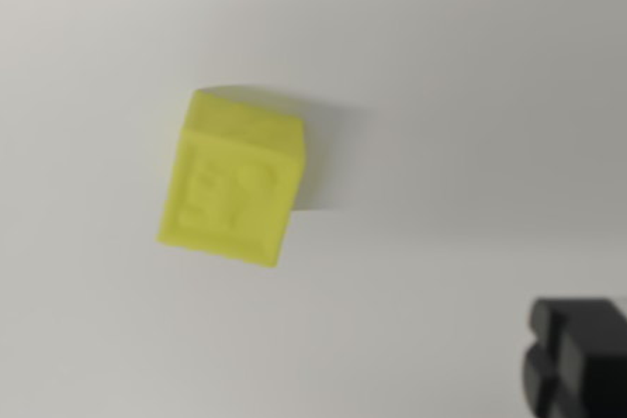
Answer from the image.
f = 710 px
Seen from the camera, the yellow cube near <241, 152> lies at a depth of 0.295 metres.
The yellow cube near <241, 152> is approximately 0.051 metres in width.
